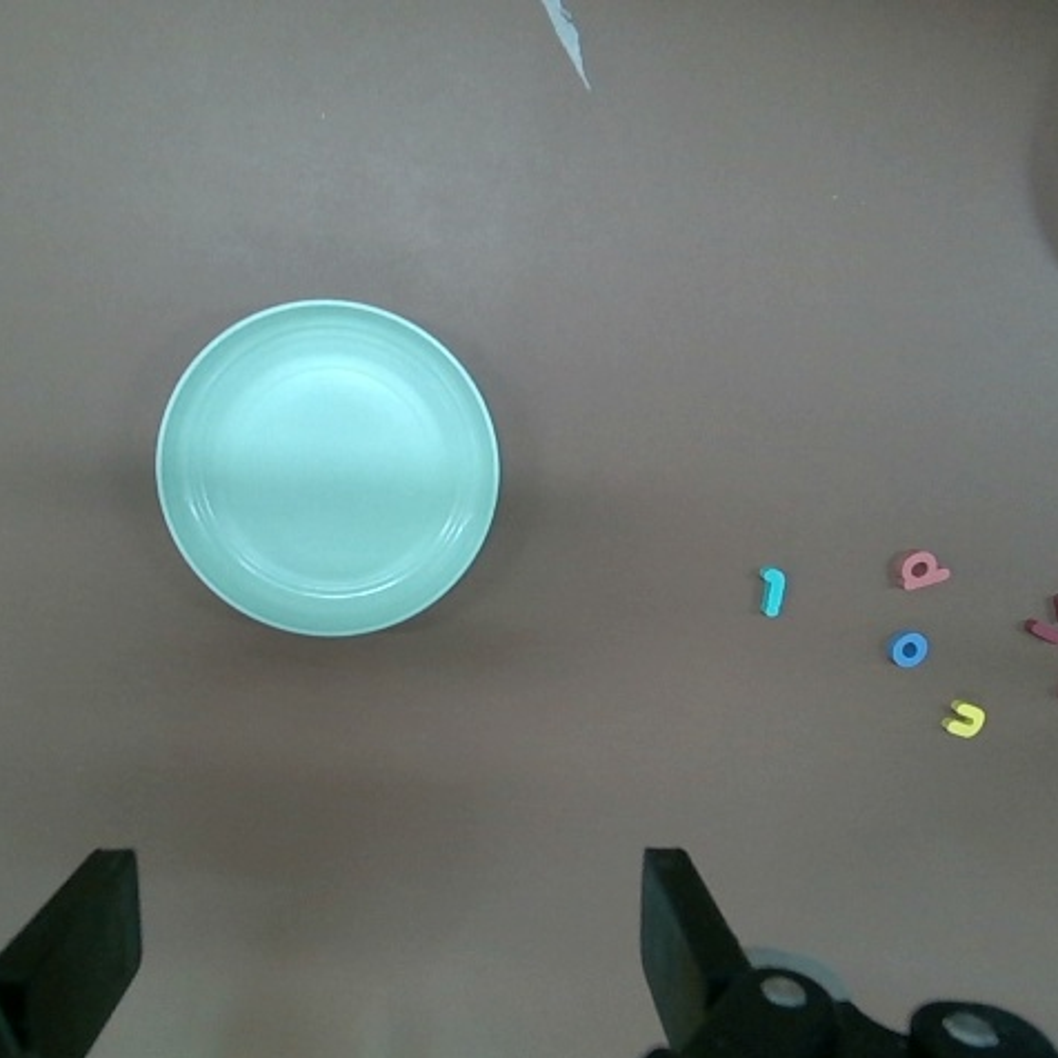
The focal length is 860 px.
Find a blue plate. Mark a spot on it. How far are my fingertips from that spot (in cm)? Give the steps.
Where the fingertips would meet: at (392, 869), depth: about 16.4 cm
Blue plate: at (330, 454), depth: about 51.7 cm
Ahead = object depth - fingertip depth = 51.7 - 16.4 = 35.3 cm
Right of the fingertips: about -6.0 cm
Down from the fingertips: about -11.6 cm
Distance = sqrt(ahead^2 + right^2 + down^2) = sqrt(35.3^2 + (-6.0)^2 + (-11.6)^2) = 37.6 cm
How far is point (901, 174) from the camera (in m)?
0.508
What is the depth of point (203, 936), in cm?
59.8
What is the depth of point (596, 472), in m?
0.538
